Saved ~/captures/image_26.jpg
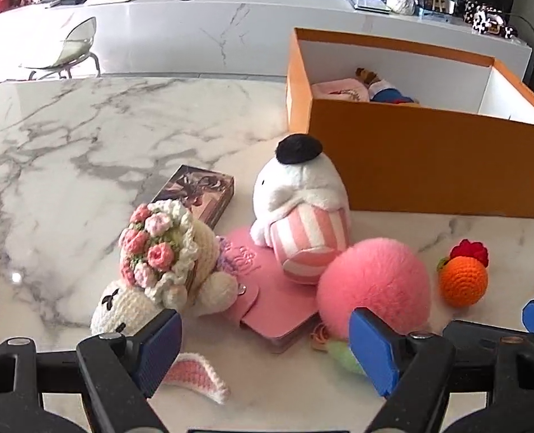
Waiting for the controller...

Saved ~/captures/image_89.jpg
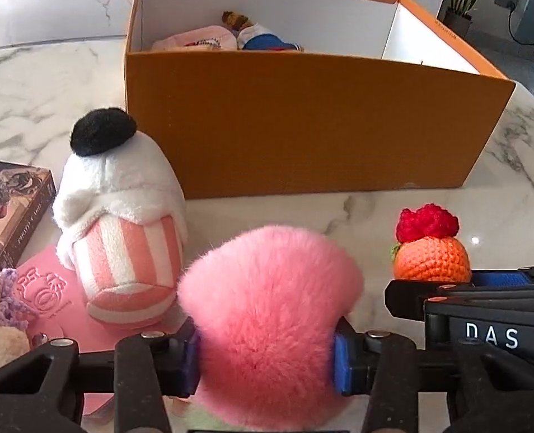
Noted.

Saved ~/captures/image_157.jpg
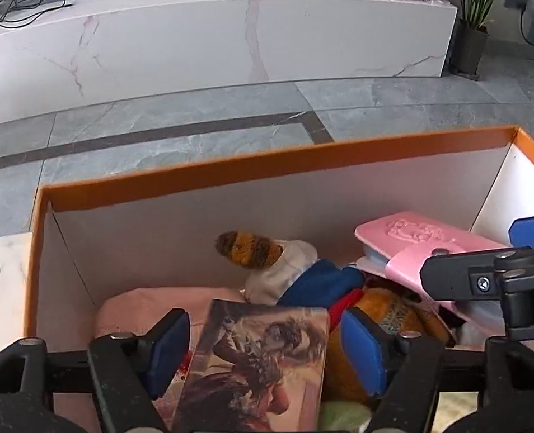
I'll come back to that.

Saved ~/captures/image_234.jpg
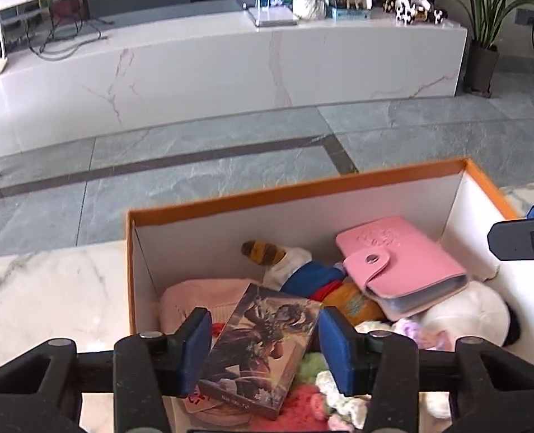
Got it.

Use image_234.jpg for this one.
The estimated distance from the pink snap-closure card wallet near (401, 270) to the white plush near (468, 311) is 6cm.
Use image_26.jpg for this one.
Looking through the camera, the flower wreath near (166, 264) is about 24cm away.
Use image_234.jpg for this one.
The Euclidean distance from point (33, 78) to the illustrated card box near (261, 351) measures 128cm.
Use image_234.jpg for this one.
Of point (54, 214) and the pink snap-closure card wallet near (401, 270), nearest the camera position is the pink snap-closure card wallet near (401, 270).
